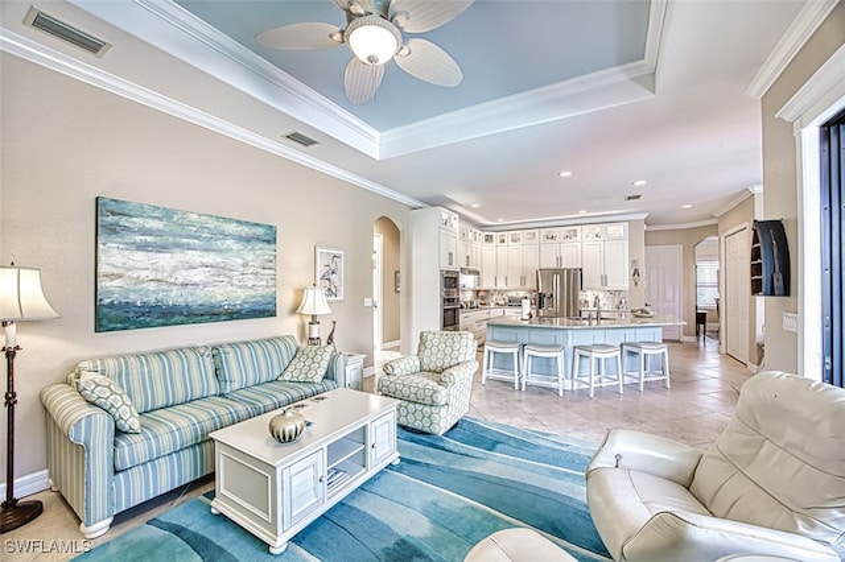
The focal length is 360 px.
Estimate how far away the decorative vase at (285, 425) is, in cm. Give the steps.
Edges: (268, 425), (306, 425)
Physical span ~ 21.0 cm
Apparent span = 306 - 268 = 38 px
Distance from the camera = focal length * physical span / apparent span = 360 * 21.0 / 38 = 198.9 cm
